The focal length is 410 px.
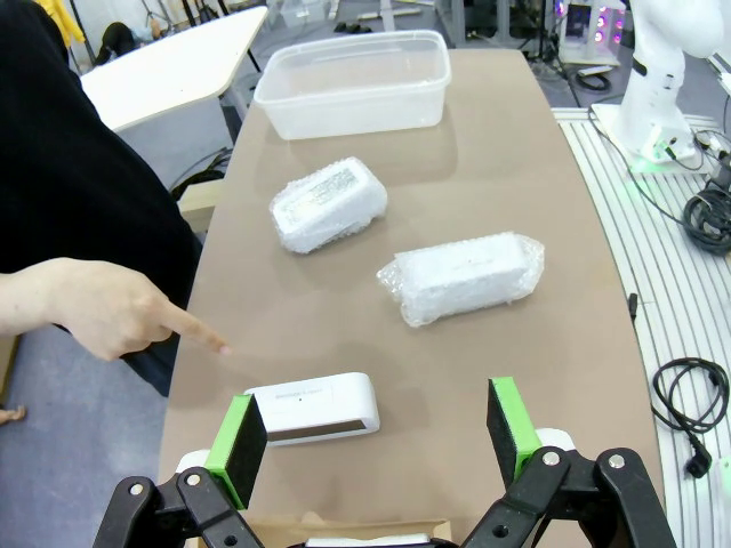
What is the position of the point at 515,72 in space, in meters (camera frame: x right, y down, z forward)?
(0.302, -0.430, 0.746)

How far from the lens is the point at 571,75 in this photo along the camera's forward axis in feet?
7.08

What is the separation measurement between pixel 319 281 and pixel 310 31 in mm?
3158

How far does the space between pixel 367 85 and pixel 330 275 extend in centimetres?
45.5

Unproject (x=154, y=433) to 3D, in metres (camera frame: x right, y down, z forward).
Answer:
(-0.850, 0.605, 1.421)

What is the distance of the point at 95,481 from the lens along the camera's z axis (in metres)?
1.32

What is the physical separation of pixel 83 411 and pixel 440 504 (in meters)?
1.79

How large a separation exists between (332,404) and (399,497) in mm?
127

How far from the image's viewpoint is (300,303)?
535 millimetres

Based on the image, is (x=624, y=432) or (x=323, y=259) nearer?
(x=624, y=432)

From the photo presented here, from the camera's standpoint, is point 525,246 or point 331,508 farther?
point 525,246

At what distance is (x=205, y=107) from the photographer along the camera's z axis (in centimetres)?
250.9

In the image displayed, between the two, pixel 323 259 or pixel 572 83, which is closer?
pixel 323 259

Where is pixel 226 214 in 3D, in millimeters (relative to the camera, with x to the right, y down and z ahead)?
(-232, -109, 644)

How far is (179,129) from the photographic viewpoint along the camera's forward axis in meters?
2.42

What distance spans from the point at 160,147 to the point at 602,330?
2678 millimetres

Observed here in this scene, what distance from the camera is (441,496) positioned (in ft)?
1.27

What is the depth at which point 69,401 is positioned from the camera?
1.53m

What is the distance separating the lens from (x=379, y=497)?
39.7 cm

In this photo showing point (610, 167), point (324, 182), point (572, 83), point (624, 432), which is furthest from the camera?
point (572, 83)

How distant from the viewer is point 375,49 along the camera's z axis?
28.27 inches

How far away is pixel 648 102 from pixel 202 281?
34.73 inches

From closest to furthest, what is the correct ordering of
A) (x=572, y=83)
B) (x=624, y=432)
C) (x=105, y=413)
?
(x=624, y=432), (x=105, y=413), (x=572, y=83)
